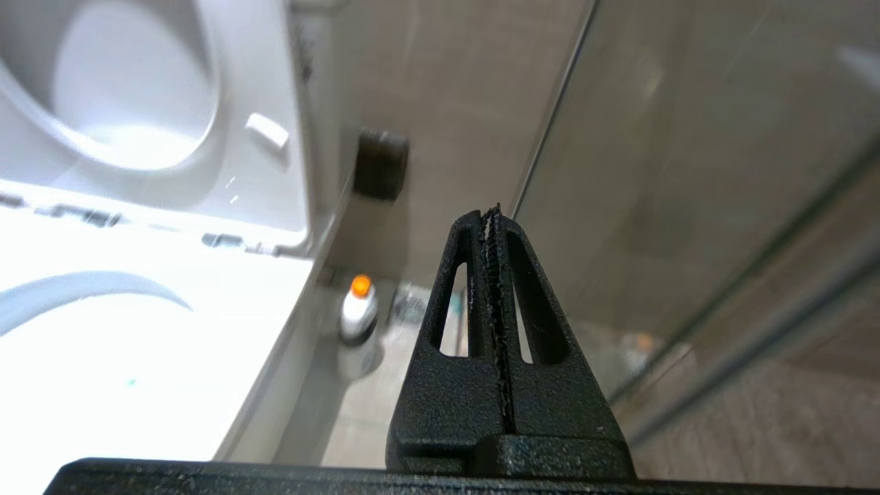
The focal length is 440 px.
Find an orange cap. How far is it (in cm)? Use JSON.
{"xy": [361, 282], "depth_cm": 76.1}
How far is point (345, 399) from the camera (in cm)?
89.2
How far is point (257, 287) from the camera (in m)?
0.54
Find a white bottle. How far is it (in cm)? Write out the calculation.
Location: (359, 315)
Edge pixels: (340, 326), (375, 327)
Span in the image = √((375 − 340)² + (327 − 326)²) = 35 px
True span ≈ 6.5 cm
Depth = focal length × true span / span in the image = 440 × 6.5 / 35 = 81.7 cm
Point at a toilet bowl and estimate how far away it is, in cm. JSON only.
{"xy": [179, 145], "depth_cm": 49.5}
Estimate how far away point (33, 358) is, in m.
0.54
